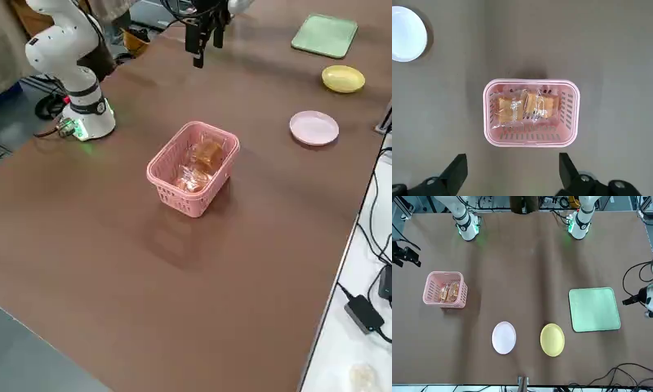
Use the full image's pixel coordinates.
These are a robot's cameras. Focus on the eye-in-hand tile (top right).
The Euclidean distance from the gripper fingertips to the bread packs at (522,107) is 33.4 cm.
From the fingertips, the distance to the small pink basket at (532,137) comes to 37.1 cm.
